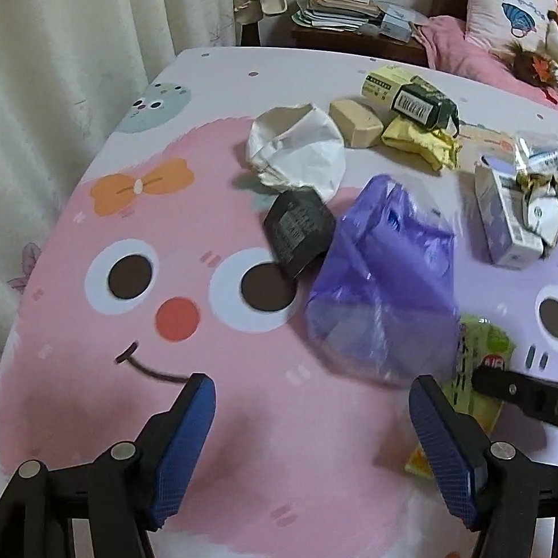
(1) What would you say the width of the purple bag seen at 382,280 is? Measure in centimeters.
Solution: 8.2 centimeters
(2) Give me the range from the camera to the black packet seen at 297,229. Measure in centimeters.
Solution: 24.1 centimeters
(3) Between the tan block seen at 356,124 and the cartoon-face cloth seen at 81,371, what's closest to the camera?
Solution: The cartoon-face cloth
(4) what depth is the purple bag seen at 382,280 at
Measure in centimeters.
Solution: 20.2 centimeters
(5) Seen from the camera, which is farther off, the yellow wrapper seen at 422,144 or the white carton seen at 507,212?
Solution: The yellow wrapper
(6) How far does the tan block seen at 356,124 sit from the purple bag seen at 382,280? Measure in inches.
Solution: 7.2 inches
